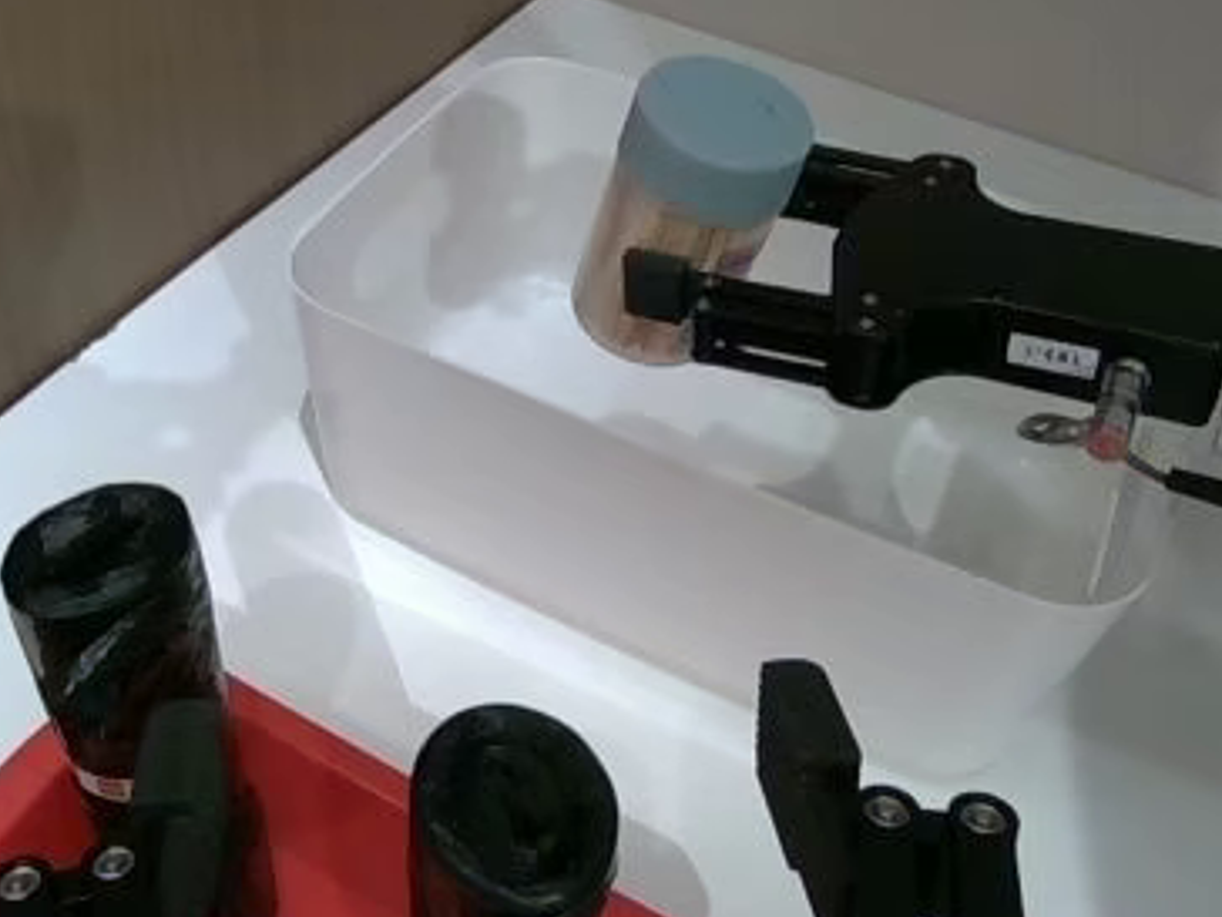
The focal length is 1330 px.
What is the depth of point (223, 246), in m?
0.673
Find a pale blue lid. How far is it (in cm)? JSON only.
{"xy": [716, 139], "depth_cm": 34.6}
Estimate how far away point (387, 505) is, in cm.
51.6
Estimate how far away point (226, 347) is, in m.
0.620
